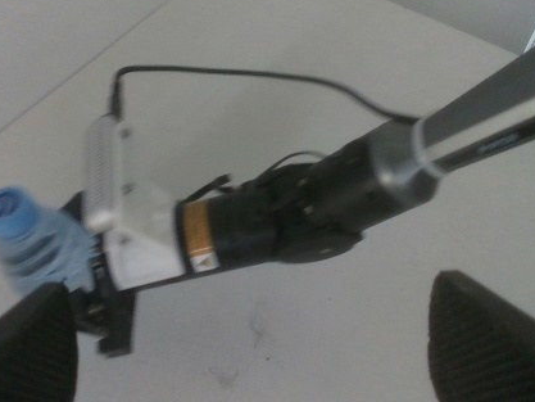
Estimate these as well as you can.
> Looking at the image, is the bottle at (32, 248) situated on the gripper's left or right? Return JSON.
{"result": "left"}
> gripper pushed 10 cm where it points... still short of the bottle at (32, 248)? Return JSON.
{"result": true}
